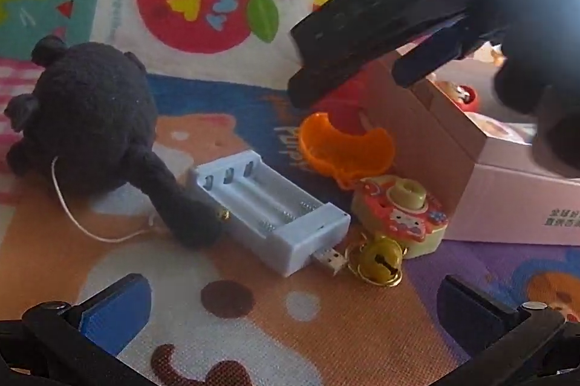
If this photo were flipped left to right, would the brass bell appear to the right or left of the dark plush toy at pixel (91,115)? Left.
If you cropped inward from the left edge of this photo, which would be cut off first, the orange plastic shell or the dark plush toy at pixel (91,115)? The dark plush toy.
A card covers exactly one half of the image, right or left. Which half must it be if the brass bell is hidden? Right.
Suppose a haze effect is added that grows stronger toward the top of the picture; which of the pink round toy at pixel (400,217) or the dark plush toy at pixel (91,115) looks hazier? The dark plush toy.
